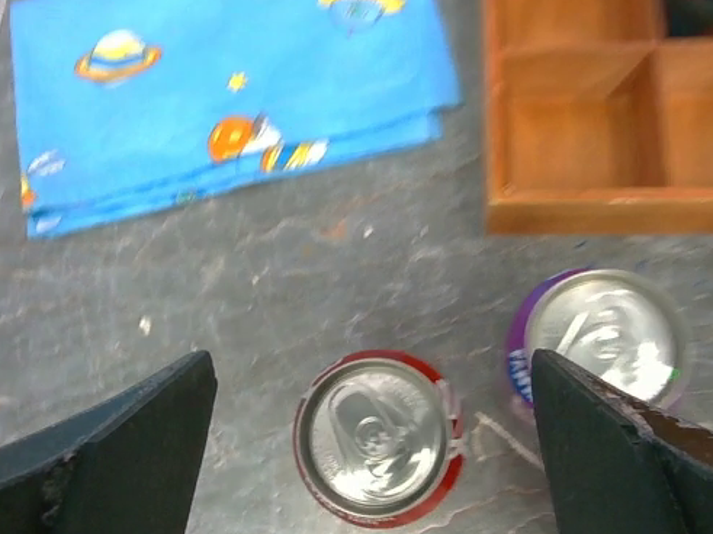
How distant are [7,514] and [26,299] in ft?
1.10

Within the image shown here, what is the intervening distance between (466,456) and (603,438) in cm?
20.8

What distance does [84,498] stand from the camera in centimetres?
8.4

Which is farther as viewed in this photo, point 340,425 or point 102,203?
point 102,203

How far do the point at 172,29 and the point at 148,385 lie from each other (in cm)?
33.5

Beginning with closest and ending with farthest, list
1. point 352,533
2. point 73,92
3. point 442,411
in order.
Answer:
point 442,411
point 352,533
point 73,92

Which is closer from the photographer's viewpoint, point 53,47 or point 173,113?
point 173,113

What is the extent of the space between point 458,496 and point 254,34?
31.1 cm

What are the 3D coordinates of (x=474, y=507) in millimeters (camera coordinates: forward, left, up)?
(286, -61, -125)

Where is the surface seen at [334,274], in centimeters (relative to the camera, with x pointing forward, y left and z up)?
(33.4, 1.2, -0.5)

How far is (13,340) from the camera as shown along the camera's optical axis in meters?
0.35

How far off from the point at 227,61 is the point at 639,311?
29.8cm

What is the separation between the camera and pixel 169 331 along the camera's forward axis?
0.34 metres

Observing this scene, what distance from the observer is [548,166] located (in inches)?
12.99

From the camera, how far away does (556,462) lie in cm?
12.3

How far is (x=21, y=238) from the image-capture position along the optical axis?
1.219 ft

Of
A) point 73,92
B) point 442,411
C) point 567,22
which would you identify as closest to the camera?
point 442,411

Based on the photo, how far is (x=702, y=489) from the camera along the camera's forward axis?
6.8 centimetres

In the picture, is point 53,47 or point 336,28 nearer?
point 336,28

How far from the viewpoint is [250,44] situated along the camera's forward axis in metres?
0.38

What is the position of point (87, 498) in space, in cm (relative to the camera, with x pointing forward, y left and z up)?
(8.5, 4.1, -3.5)

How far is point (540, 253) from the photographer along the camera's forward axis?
0.32m

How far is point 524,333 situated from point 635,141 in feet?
0.61
